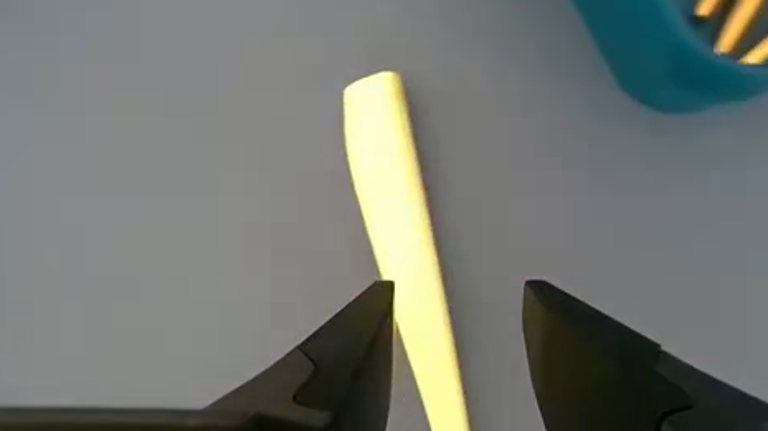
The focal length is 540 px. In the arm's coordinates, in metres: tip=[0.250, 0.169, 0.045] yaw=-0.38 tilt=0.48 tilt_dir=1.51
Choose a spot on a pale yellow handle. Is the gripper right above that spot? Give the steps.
Pale yellow handle: pixel (400, 220)
Spot straight below the gripper: (473, 287)
Offset right in the image ≈ -0.024 m
Offset up in the image ≈ 0.024 m
Image right, in the arm's axes = (cos(yaw), sin(yaw)) = (cos(-0.38), sin(-0.38)) = (0.929, -0.371)
Image up, in the arm's axes = (-sin(yaw), cos(yaw)) = (0.371, 0.929)
Move = offset right * image right + offset up * image up = -0.024 * (0.929, -0.371) + 0.024 * (0.371, 0.929) = (-0.013, 0.031) m
Goal = tip + move = (0.250, 0.169) + (-0.013, 0.031) = (0.237, 0.200) m
Length of the move = sqrt((-0.013)^2 + 0.031^2) = 0.034 m
Lined up (within 0.02 m)? 0.034 >= 0.02, so no
